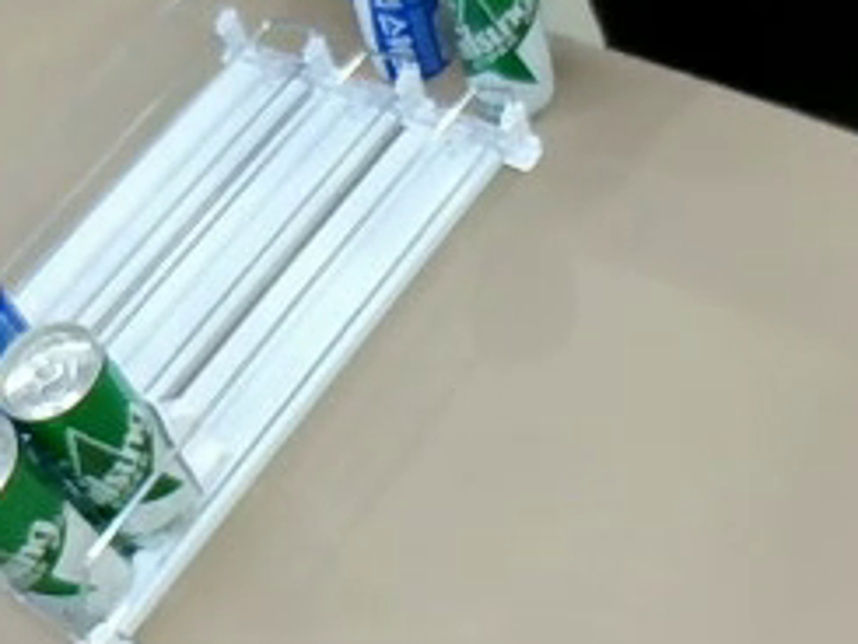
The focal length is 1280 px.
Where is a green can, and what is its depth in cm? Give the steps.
Location: (99, 435)
Opposite edges: (49, 471), (142, 397)
Span in the image = sqrt((142 - 49)**2 + (471 - 397)**2) = 119 px
Actual span ~ 5.4 cm
Distance = focal length * actual span / span in the image = 1280 * 5.4 / 119 = 58.1 cm
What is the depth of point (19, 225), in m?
0.812
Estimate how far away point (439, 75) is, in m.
0.790
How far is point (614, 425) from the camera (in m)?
0.621
